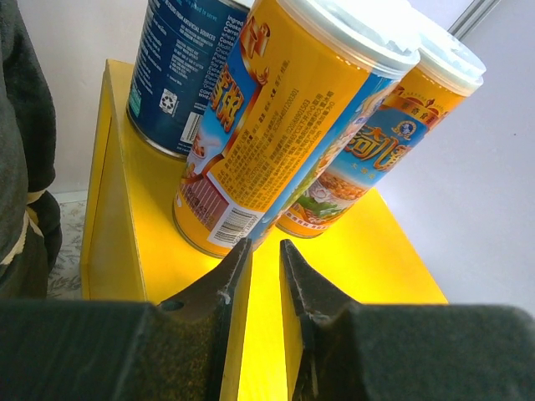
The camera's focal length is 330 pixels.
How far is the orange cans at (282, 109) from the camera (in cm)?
13.8
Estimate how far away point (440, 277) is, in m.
0.828
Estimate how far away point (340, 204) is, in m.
0.209
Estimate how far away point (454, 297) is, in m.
0.805
